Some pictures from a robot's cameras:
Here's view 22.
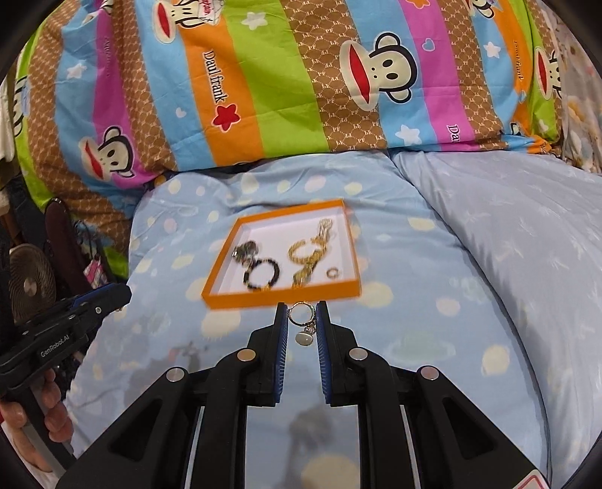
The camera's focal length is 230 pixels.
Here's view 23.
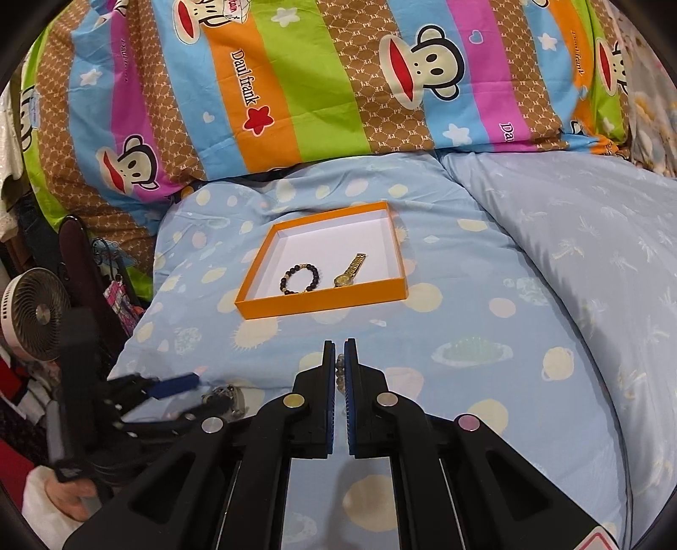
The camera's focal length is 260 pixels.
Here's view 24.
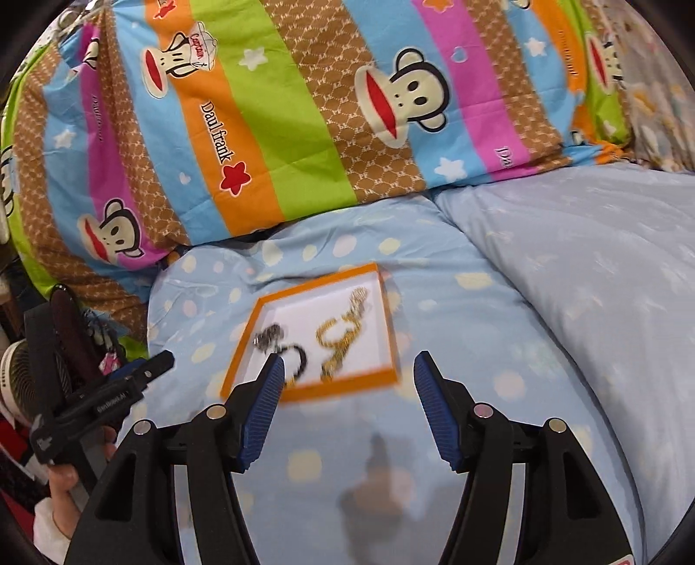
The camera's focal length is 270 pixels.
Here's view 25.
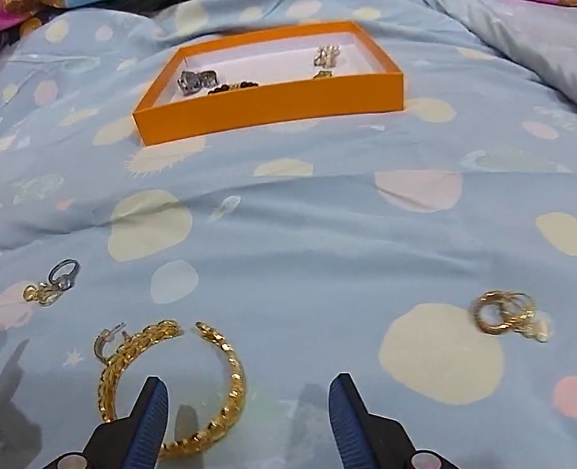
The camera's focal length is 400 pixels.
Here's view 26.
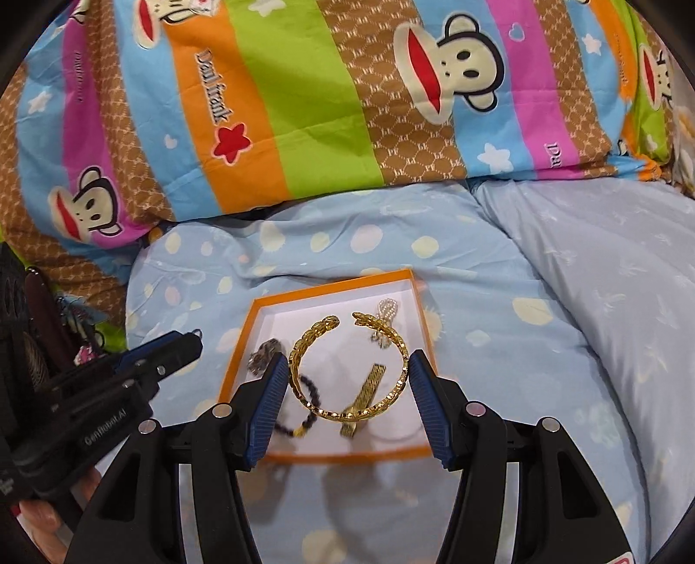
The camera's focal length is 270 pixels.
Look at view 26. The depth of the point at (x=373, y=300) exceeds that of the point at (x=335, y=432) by 11 cm.
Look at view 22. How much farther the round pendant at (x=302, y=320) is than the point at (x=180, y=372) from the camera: 7 cm.
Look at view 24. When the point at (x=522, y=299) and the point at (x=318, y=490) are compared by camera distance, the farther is the point at (x=522, y=299).
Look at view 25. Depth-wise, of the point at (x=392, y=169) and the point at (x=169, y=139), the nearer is the point at (x=392, y=169).
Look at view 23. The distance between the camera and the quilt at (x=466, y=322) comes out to 23 cm.
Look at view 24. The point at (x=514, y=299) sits 27 cm from the camera.
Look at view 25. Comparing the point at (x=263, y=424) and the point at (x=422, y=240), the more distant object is the point at (x=422, y=240).
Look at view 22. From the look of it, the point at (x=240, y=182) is 56 cm from the camera.
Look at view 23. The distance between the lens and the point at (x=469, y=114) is 46 cm.
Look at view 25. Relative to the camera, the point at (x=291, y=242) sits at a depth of 19 cm.
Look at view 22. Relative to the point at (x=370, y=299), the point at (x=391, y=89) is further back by 16 cm.
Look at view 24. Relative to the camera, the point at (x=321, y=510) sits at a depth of 16 cm.
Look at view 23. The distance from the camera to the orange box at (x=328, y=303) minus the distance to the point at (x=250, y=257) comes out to -16 cm.
